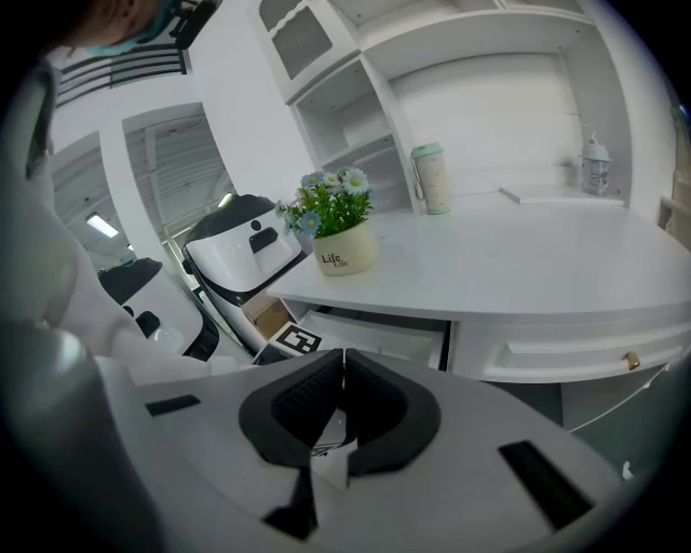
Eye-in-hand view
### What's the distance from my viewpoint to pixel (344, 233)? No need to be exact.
About 26 cm

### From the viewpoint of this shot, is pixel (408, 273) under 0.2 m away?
Nope

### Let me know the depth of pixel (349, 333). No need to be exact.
About 38 cm

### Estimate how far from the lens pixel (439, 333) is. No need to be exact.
About 26 cm

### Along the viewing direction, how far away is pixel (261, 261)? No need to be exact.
About 73 cm

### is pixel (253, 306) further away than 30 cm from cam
Yep

